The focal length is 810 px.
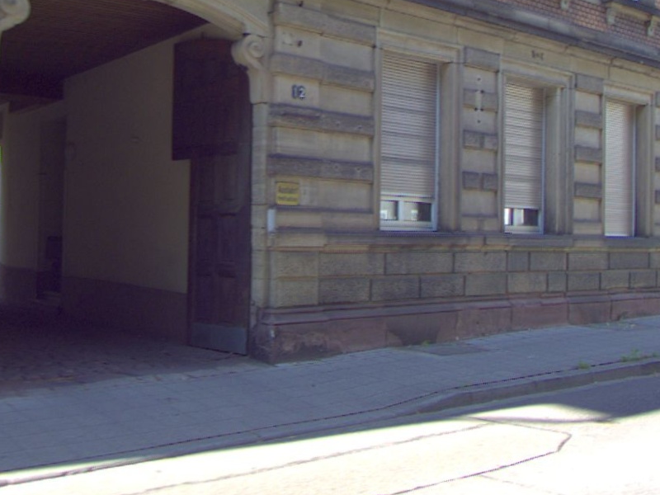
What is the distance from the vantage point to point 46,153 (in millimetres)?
14575

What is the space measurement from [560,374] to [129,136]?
638 cm

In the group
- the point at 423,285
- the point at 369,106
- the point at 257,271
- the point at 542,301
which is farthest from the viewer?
the point at 542,301

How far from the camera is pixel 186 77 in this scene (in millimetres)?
9965

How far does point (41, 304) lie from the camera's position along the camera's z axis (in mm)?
13742

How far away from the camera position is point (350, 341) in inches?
386

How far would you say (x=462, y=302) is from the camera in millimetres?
11285

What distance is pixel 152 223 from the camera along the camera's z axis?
10.9 meters

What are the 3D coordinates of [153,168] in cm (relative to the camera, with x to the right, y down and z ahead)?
(-241, -103, 1083)

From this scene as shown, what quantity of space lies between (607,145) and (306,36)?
23.8 ft

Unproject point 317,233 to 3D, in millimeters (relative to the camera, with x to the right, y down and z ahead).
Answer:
(-170, -149, 9323)

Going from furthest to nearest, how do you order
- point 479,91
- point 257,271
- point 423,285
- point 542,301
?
point 542,301 > point 479,91 > point 423,285 > point 257,271

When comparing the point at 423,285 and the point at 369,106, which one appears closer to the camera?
the point at 369,106

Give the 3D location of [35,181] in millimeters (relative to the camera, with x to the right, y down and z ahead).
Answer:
(-5450, -1152, 14446)

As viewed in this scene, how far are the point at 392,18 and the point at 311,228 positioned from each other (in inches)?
115

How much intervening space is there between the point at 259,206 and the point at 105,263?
4.18 m

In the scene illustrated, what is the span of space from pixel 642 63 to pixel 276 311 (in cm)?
899

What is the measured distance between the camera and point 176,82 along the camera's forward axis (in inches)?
395

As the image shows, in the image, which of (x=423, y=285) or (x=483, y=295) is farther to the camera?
(x=483, y=295)

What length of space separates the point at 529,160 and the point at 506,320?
2.55 metres

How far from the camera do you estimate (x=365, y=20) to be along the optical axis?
9.93 meters

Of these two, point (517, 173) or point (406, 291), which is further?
point (517, 173)

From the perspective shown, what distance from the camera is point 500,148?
1246cm
